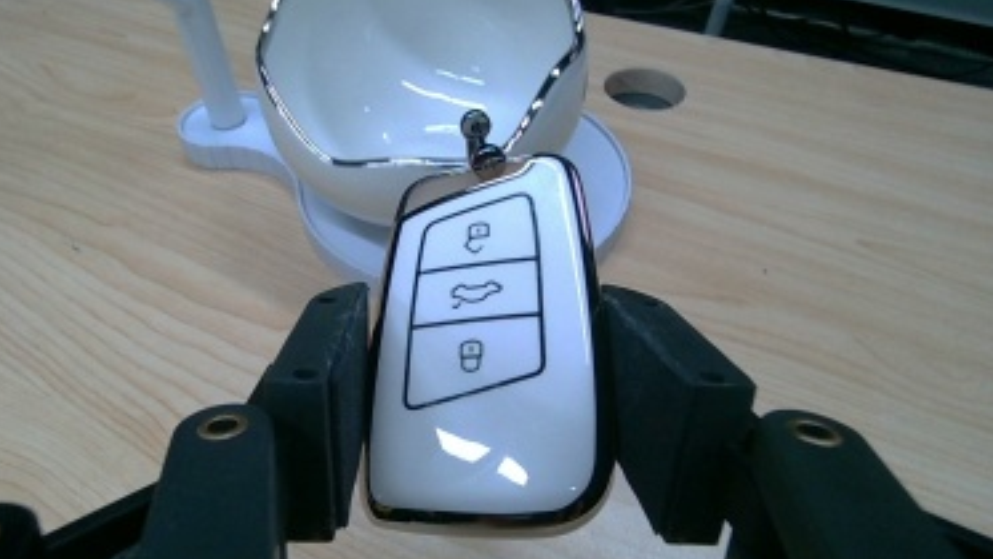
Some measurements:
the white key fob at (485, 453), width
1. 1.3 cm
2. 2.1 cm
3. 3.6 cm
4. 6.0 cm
3.
